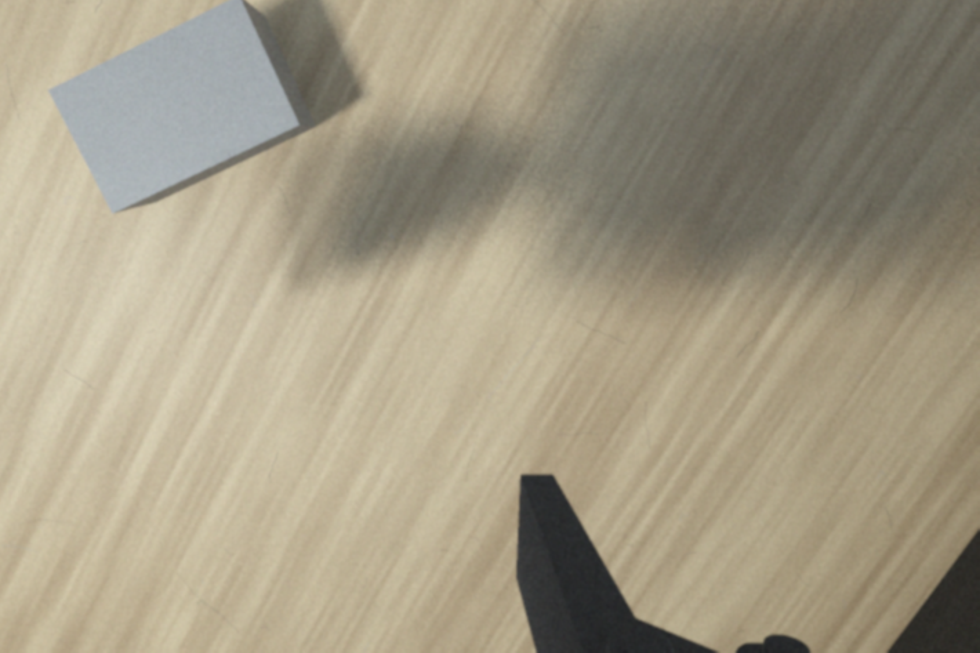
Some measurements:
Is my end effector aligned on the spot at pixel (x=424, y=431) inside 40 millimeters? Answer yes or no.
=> no
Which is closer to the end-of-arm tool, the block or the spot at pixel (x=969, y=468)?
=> block
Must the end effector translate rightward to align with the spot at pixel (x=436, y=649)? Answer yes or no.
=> yes
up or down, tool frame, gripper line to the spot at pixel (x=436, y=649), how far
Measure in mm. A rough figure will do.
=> down by 123
